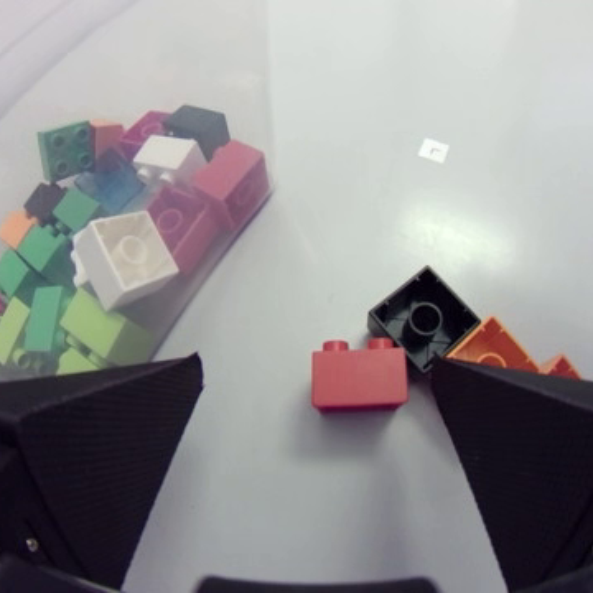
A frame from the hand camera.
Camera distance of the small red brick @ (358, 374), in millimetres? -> Approximately 120 mm.
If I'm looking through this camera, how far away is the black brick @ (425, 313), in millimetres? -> Approximately 137 mm.
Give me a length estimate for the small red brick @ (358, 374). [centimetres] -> Approximately 3.1 cm.
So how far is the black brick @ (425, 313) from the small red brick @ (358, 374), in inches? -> Approximately 1.5 in.
